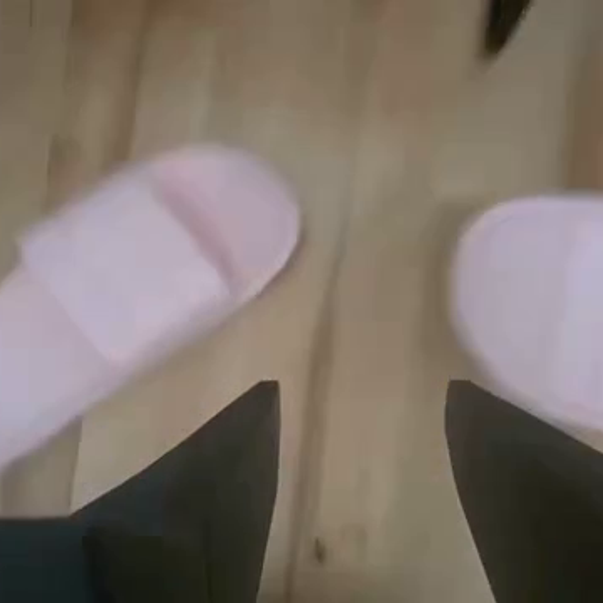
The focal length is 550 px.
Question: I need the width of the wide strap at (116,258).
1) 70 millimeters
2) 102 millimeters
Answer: 1)

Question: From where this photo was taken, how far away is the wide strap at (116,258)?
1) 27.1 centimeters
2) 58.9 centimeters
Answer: 1)

